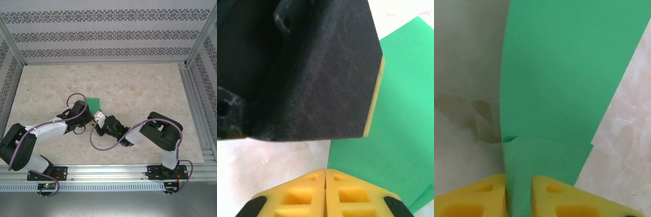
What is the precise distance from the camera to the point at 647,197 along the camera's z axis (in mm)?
238

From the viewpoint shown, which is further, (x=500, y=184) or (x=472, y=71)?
(x=472, y=71)

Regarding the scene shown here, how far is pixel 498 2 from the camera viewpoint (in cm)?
13.2

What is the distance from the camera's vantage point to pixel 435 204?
0.07m

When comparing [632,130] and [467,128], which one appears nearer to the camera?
[467,128]

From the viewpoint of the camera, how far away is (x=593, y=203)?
73 millimetres

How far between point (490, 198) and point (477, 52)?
0.08 meters

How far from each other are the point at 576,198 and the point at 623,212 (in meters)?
0.01

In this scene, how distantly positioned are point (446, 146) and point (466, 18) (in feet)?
0.20

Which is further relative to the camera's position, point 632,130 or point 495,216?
point 632,130

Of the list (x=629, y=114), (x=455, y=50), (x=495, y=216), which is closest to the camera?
(x=495, y=216)

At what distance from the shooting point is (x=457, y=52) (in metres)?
0.12

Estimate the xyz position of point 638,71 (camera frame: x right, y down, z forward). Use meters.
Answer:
(0.074, -0.029, 0.211)

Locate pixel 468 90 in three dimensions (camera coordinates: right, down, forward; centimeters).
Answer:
(-3.6, -0.9, 12.9)

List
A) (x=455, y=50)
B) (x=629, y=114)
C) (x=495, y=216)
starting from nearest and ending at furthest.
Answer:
(x=495, y=216), (x=455, y=50), (x=629, y=114)

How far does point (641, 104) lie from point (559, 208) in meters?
0.17

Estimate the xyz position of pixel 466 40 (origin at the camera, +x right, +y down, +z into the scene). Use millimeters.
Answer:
(-37, -33, 124)

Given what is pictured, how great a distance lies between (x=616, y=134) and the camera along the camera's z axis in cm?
20.4

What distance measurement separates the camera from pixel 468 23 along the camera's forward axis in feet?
0.41

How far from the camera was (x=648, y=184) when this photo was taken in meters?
0.24

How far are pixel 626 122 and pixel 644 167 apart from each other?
4.8 cm

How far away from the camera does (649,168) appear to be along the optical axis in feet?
0.77

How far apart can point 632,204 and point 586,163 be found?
0.07 metres
